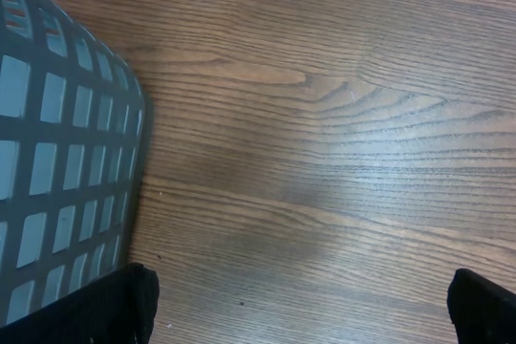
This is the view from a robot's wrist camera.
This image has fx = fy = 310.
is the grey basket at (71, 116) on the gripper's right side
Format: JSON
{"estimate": false}
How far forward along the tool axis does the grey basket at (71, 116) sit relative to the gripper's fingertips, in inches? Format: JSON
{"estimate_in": 3.6}
